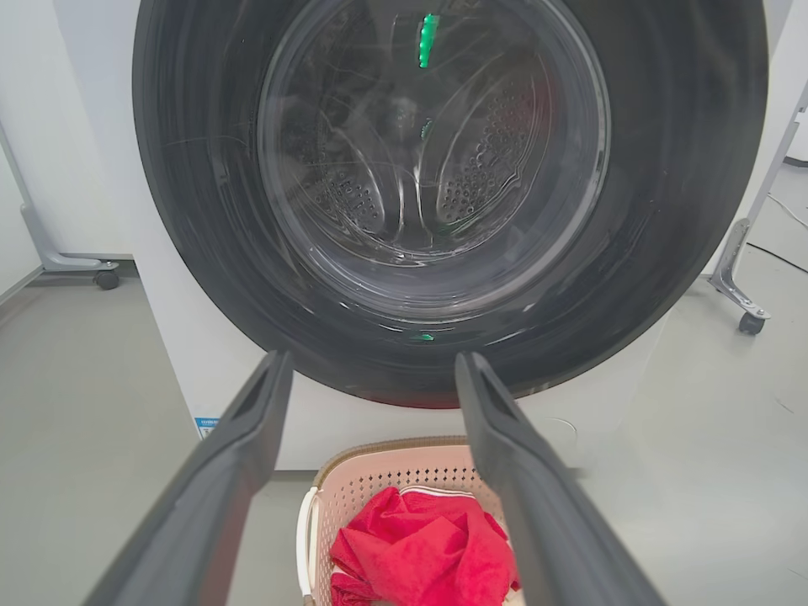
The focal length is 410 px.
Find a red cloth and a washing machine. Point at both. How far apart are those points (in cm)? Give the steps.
Red cloth: at (421, 550), depth: about 37.6 cm
Washing machine: at (428, 179), depth: about 41.3 cm
Offset across the image: about 34.9 cm
Depth offset = 41.3 - 37.6 = 3.7 cm
Straight-line distance = sqrt(offset across the image^2 + depth offset^2) = sqrt(34.9^2 + 3.7^2) = 35.1 cm
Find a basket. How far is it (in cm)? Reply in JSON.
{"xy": [425, 461], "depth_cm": 49.6}
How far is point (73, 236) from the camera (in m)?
0.963
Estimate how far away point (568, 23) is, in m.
0.298
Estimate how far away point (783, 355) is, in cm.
86.9
